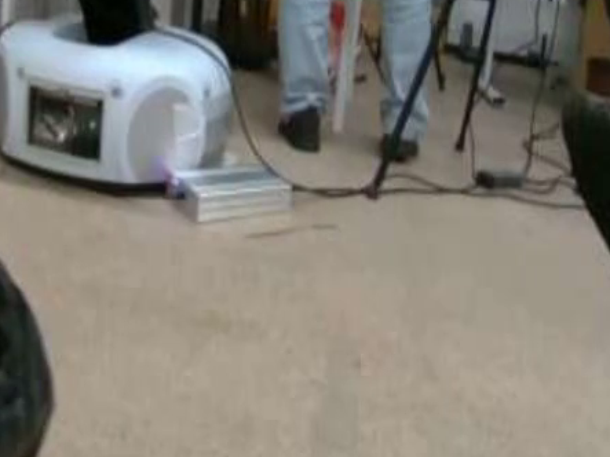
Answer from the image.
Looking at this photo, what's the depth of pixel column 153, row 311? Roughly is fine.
1.03 m
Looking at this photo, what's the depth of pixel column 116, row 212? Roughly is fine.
1.33 m
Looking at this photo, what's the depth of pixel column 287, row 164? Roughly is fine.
1.79 m
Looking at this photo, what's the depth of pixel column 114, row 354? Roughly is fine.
0.92 m
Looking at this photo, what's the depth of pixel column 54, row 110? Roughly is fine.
1.35 m
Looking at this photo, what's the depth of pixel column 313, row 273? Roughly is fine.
1.27 m
